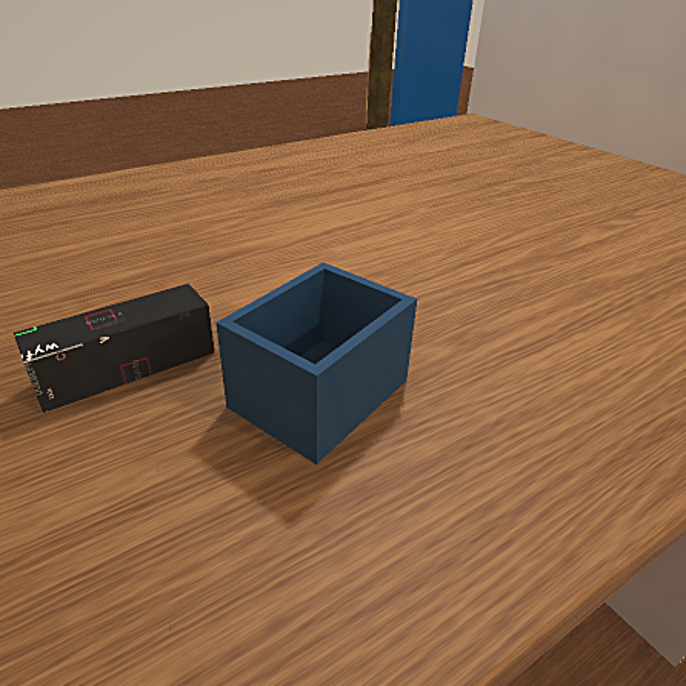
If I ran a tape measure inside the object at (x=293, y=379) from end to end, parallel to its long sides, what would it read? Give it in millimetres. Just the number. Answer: 73
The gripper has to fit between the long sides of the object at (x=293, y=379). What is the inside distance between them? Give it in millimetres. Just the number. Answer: 54
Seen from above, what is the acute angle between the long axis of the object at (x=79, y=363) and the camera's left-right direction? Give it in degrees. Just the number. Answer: 35
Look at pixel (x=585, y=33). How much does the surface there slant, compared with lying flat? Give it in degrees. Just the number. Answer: 90
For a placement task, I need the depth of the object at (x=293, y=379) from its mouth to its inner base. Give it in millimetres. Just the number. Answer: 51
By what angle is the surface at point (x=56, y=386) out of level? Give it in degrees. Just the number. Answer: 90
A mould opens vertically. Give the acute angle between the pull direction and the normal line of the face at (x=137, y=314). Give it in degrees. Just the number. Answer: 0
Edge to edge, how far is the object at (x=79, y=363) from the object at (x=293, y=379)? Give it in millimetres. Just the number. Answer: 42
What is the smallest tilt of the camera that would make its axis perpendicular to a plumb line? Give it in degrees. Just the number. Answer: 36
